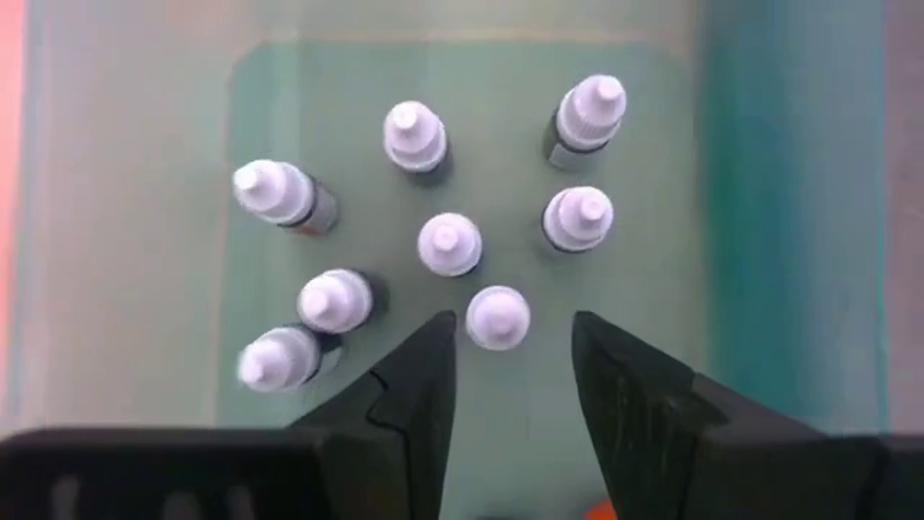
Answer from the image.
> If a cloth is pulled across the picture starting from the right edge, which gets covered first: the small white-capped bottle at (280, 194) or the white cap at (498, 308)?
the white cap
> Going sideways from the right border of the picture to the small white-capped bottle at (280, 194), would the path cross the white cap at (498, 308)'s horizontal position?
yes
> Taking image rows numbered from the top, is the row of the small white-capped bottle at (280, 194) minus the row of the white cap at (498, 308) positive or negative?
negative
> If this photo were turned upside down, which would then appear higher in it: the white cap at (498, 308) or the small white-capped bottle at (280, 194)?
the white cap
